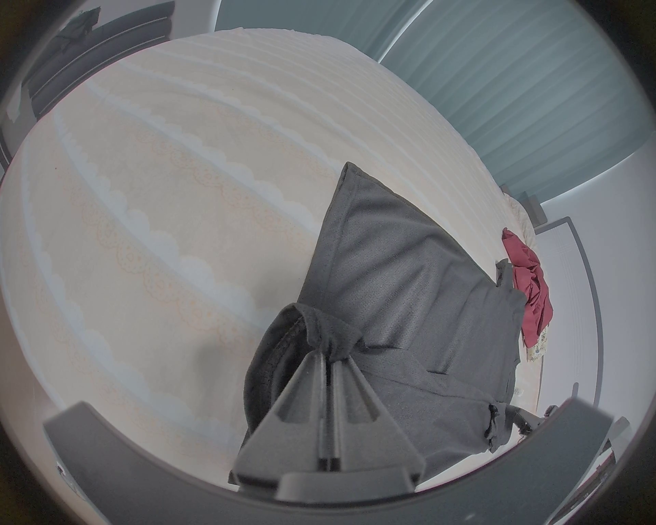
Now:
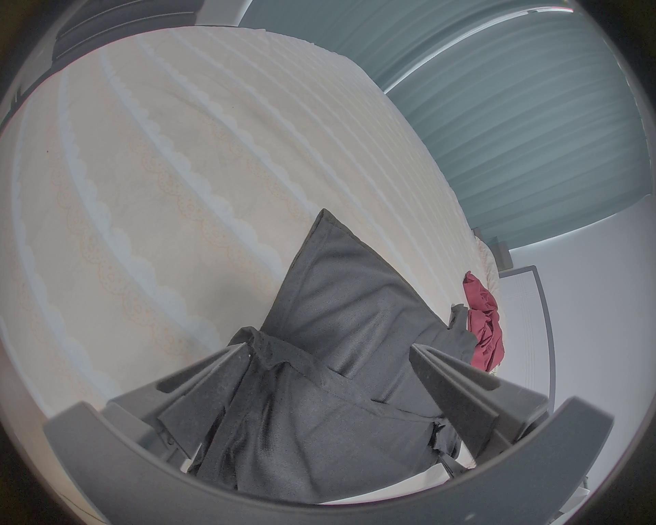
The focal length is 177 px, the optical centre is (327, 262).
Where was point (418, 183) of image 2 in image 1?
[435, 140]
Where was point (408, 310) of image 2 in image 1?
[455, 265]
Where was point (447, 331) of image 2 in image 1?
[496, 288]
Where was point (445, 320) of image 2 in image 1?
[493, 277]
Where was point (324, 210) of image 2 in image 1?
[348, 163]
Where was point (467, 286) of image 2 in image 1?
[506, 243]
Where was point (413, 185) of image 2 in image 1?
[431, 141]
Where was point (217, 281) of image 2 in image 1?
[245, 242]
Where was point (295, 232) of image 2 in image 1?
[322, 187]
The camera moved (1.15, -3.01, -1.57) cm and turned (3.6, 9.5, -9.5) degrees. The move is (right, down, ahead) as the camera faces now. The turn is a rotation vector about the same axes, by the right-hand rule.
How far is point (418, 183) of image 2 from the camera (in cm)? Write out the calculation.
Match in image 1: (435, 140)
Lens distortion: too large to triangulate
Depth by eye ≈ 47.7 cm
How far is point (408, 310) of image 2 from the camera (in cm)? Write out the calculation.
Match in image 1: (455, 265)
Lens distortion: too large to triangulate
Depth by eye ≈ 25.0 cm
